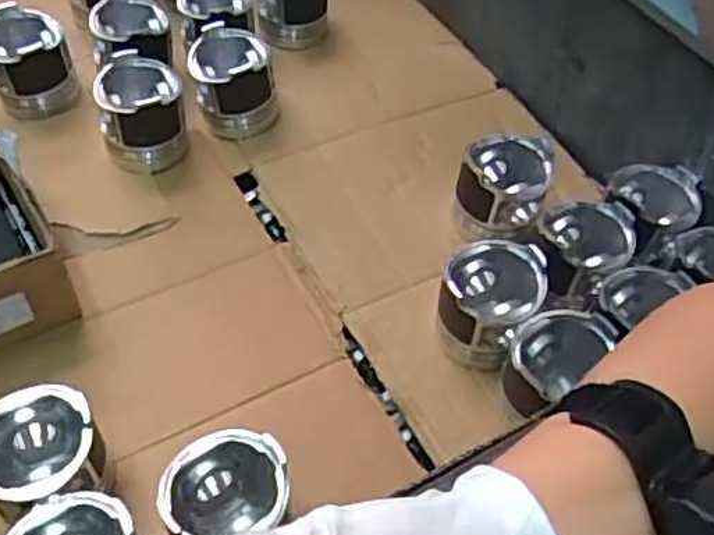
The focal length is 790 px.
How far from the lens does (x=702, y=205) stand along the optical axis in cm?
73.1

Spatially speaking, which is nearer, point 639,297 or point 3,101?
point 639,297

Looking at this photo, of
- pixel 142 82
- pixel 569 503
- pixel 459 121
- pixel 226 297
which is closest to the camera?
pixel 569 503

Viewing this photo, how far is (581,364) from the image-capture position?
0.668 m

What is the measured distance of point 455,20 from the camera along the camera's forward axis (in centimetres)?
101.4

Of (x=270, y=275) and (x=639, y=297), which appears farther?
(x=270, y=275)

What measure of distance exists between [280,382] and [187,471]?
140 mm

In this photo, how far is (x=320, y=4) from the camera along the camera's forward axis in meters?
0.930

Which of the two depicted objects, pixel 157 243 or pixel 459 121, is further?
pixel 459 121

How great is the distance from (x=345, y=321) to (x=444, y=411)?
12.1cm

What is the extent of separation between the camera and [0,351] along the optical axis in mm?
669

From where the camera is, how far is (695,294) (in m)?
0.389

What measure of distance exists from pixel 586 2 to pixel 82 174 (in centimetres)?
53.4

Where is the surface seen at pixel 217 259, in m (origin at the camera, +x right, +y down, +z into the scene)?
(-0.133, -0.007, 0.754)

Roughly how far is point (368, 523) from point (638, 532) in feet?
0.382

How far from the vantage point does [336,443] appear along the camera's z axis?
652 millimetres

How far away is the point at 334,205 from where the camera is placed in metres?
0.805

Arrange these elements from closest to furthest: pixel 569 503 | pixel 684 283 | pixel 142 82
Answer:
pixel 569 503 → pixel 684 283 → pixel 142 82

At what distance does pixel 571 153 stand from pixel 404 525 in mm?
701

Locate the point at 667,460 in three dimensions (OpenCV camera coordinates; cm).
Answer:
(12.2, 7.6, 31.5)

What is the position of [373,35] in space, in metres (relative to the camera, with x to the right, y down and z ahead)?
(0.021, -0.297, 1.004)

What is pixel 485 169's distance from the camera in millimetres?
771

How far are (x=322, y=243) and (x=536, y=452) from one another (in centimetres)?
46.6
